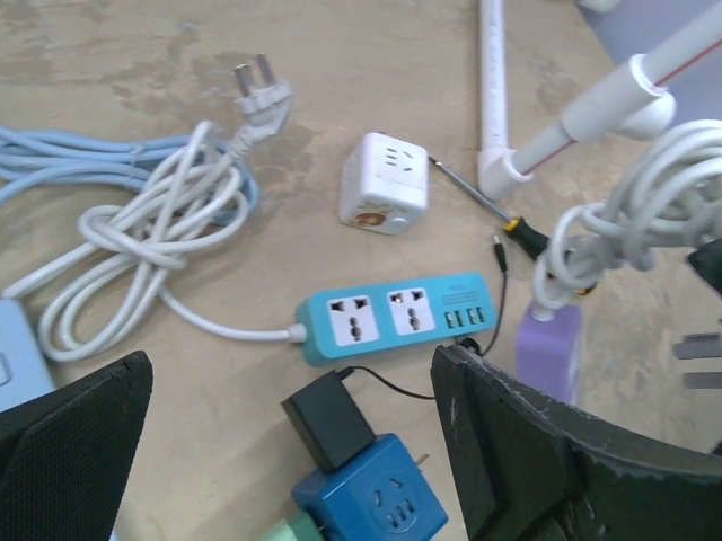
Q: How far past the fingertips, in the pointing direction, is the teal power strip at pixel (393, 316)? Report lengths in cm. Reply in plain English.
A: Moving straight along its axis, the tool tip reaches the level of the teal power strip at pixel (393, 316) after 13.5 centimeters.
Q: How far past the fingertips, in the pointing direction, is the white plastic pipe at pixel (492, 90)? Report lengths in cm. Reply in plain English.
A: Moving straight along its axis, the tool tip reaches the level of the white plastic pipe at pixel (492, 90) after 38.8 centimeters.
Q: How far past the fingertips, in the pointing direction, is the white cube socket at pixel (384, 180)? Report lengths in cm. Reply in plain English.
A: Moving straight along its axis, the tool tip reaches the level of the white cube socket at pixel (384, 180) after 21.4 centimeters.
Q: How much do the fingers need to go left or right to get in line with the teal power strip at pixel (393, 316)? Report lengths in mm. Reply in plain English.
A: The side-to-side move that centers the gripper on the teal power strip at pixel (393, 316) is 58 millimeters right.
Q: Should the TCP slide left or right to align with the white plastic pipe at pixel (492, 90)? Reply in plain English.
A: The side of the gripper that the white plastic pipe at pixel (492, 90) is on is the right.
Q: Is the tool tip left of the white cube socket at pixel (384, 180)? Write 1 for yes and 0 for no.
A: 1
